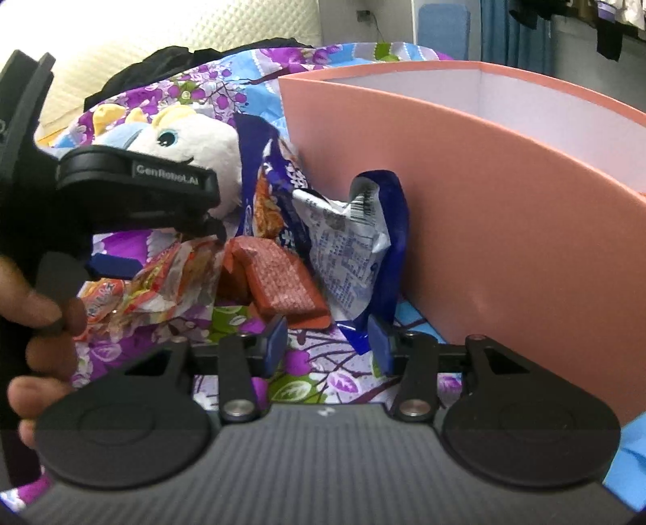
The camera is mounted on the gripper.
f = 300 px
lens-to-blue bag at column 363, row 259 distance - 131 mm
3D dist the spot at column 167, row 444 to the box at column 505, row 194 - 105 mm
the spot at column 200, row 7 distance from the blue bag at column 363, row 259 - 1915 mm
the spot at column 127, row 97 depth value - 415 mm
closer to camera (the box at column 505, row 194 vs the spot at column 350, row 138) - The box at column 505, row 194
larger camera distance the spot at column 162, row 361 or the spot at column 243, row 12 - The spot at column 243, row 12
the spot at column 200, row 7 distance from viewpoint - 1183 mm
